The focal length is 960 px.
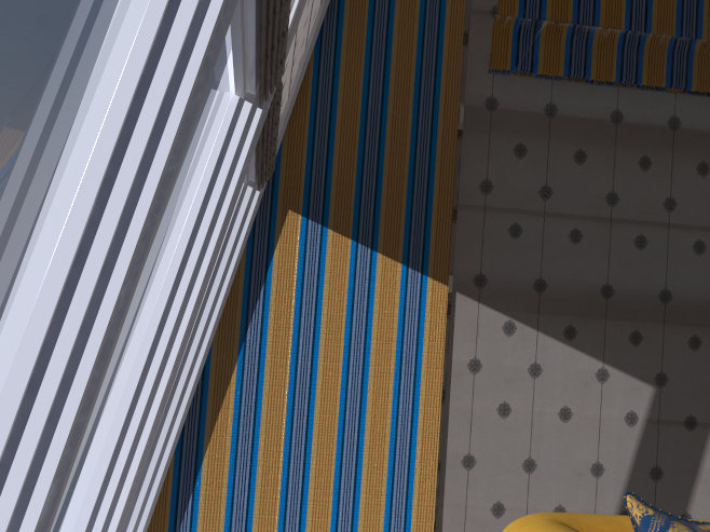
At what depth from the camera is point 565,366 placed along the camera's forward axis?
478 cm

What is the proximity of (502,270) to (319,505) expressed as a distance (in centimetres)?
147

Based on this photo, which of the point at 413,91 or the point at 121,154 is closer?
the point at 121,154

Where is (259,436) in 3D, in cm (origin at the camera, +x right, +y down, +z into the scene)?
(-46, 82, 456)

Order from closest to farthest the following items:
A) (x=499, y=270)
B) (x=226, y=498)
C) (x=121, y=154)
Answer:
(x=121, y=154) < (x=226, y=498) < (x=499, y=270)

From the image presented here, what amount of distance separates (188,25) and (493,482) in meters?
3.51

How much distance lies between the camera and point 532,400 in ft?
15.6

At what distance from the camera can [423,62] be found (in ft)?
15.9

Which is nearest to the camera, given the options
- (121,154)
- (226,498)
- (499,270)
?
(121,154)

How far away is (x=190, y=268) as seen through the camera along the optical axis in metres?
3.10

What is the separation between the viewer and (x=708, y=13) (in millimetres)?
4906

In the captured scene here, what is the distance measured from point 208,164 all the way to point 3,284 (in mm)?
19326

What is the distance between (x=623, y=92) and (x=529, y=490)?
82.4 inches

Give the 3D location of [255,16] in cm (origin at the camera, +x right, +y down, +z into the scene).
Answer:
(-26, -64, 250)

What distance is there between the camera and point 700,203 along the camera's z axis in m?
4.95

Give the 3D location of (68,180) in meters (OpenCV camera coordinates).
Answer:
(-1.67, -0.49, 5.65)

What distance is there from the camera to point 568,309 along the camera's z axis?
15.8ft

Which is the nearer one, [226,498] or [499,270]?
[226,498]

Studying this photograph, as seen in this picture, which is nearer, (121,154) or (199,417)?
(121,154)

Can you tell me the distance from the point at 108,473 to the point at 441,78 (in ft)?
8.96

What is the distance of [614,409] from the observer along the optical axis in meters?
4.78

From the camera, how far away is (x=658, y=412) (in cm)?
481

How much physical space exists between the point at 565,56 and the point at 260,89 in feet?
7.87
